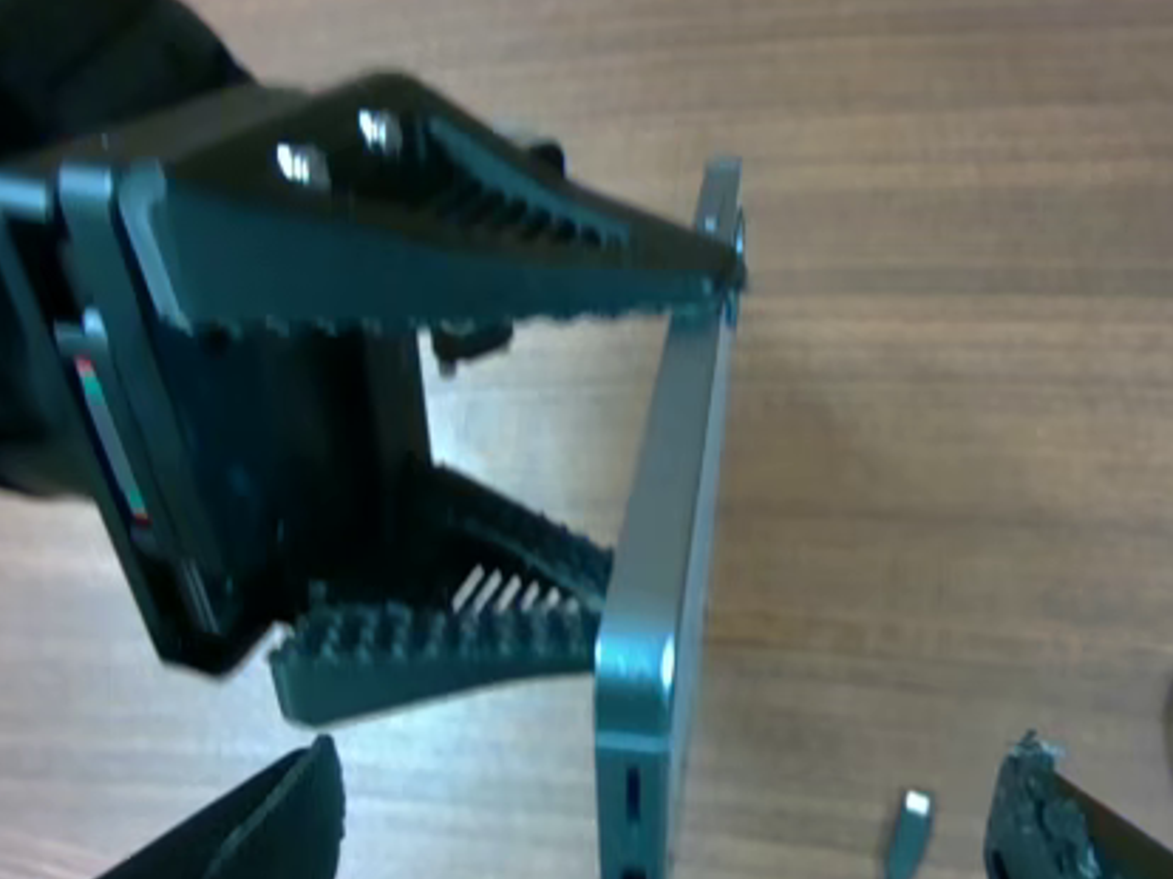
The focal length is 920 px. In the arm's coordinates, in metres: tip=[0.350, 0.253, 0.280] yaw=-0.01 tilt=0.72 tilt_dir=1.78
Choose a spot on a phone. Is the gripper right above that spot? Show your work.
Phone: at (672, 491)
Where the gripper would land: (663, 797)
Offset right in the picture ≈ 0.001 m
Offset up in the picture ≈ 0.032 m
Picture right, in the arm's axes = (cos(yaw), sin(yaw)) = (cos(-0.01), sin(-0.01)) = (1.000, -0.010)
Picture up, in the arm's axes = (-sin(yaw), cos(yaw)) = (0.010, 1.000)
Move = offset right · picture right + offset up · picture up = 0.001 · (1.000, -0.010) + 0.032 · (0.010, 1.000) = (0.001, 0.032) m
New position = tip + move = (0.350, 0.253) + (0.001, 0.032) = (0.351, 0.285) m
Distance to move = √(0.001² + 0.032²) = 0.032 m
Lined up (within 0.02 m)? 0.032 ≥ 0.02, so no
